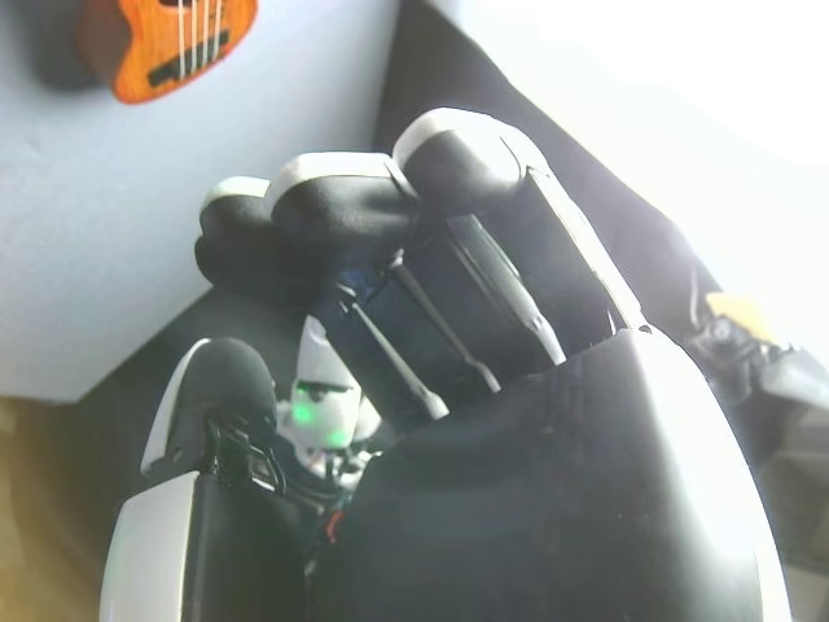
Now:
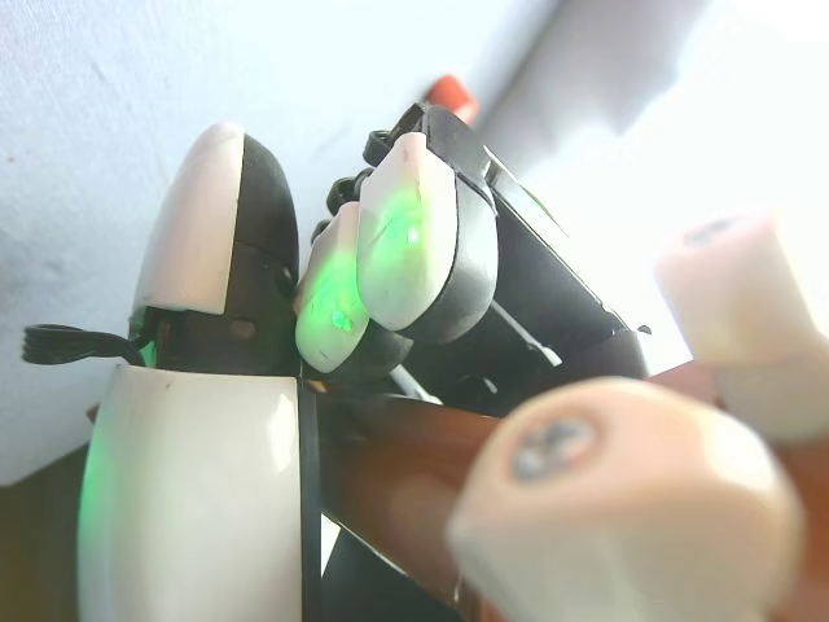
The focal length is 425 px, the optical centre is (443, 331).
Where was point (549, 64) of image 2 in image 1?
out of view
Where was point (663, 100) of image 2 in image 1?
out of view
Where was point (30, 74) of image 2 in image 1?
out of view
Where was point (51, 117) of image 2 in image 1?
out of view
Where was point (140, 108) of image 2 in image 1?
out of view
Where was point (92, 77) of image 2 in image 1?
out of view
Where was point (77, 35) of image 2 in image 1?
out of view
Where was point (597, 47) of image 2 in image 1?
out of view
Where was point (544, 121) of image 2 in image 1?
out of view
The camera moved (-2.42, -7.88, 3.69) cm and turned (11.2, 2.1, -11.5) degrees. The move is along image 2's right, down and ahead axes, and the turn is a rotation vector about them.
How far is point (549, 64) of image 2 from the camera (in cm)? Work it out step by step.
In image 1: out of view, so can't triangulate
Depth by eye ~ 41.0 cm
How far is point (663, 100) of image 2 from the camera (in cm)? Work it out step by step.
In image 1: out of view, so can't triangulate
Depth by eye ~ 35.8 cm
